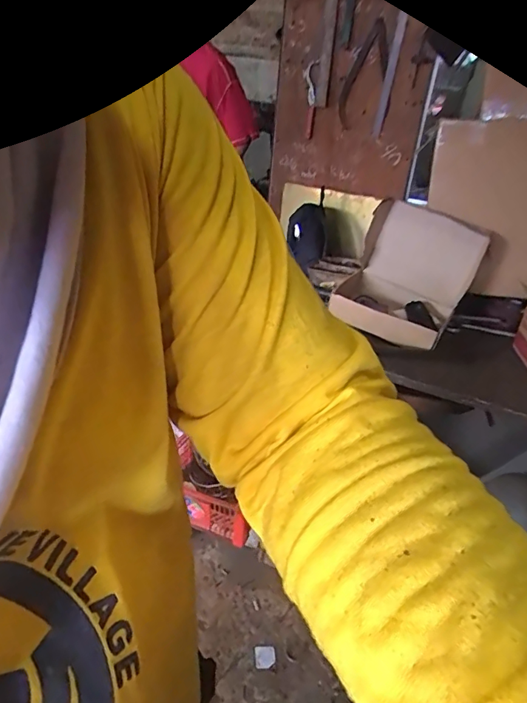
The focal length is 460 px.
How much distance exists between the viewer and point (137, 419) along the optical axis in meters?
0.21

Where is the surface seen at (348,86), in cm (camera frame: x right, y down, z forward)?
(29.7, -92.1, 159.5)

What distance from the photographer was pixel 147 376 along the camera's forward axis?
8.04 inches

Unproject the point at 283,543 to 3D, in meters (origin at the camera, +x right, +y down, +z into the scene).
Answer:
(0.008, 0.079, 0.189)

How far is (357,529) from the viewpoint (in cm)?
15.9

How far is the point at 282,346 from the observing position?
0.22 metres

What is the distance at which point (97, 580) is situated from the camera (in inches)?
8.77

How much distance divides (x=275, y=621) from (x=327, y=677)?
0.19 m

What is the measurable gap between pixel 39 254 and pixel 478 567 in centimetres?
16.7

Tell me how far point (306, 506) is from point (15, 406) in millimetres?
112

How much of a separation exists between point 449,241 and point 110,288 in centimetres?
110.4

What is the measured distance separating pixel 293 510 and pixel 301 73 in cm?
183.4

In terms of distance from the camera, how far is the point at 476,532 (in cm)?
14.4

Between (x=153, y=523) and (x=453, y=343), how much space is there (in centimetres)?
121.5

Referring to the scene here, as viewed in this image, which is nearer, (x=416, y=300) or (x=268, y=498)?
(x=268, y=498)

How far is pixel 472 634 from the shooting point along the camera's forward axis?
0.386 ft

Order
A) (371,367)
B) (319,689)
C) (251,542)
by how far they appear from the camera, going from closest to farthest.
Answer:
(371,367) < (319,689) < (251,542)

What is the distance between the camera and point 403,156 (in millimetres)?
1666

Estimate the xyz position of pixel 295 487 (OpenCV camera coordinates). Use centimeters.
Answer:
(1.4, 5.8, 19.5)

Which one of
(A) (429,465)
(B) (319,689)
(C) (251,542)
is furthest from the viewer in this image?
(C) (251,542)

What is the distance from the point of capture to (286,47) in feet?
5.54

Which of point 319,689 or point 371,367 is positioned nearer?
point 371,367

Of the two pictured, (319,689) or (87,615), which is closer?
(87,615)
